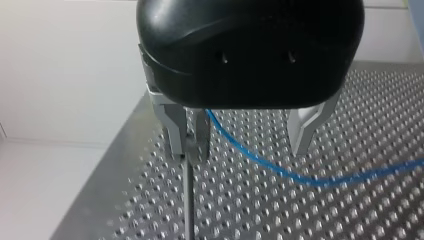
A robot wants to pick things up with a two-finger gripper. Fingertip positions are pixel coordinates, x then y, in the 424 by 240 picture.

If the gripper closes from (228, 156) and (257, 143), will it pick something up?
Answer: No

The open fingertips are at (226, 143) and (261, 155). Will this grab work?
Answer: Yes

